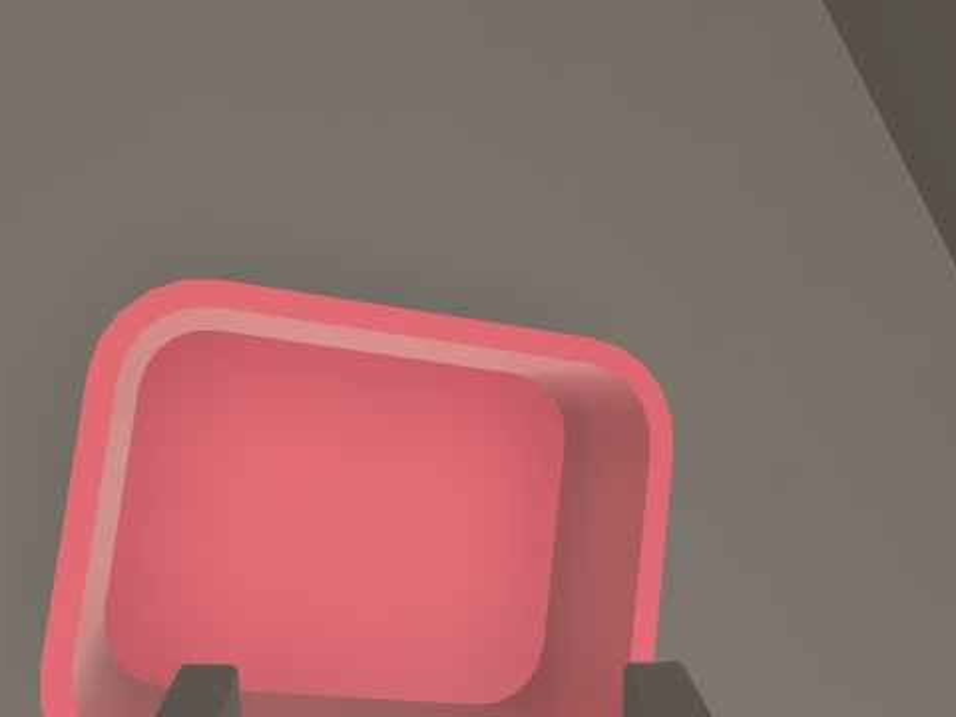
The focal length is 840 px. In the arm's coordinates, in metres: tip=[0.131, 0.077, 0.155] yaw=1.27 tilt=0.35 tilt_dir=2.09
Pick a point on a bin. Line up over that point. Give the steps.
Bin: pixel (357, 512)
Going straight down, the gripper lands at: (326, 562)
Offset right in the picture ≈ 0.011 m
Offset up in the picture ≈ 0.016 m
Picture right, in the arm's axes = (cos(yaw), sin(yaw)) = (cos(1.27), sin(1.27)) = (0.296, 0.955)
Picture up, in the arm's axes = (-sin(yaw), cos(yaw)) = (-0.955, 0.296)
Move = offset right × picture right + offset up × picture up = 0.011 × (0.296, 0.955) + 0.016 × (-0.955, 0.296) = (-0.012, 0.015) m
New position = tip + move = (0.131, 0.077) + (-0.012, 0.015) = (0.119, 0.092) m
Length of the move = √((-0.012)² + 0.015²) = 0.019 m
Already lined up (within 0.02 m)? 0.019 < 0.02, so yes
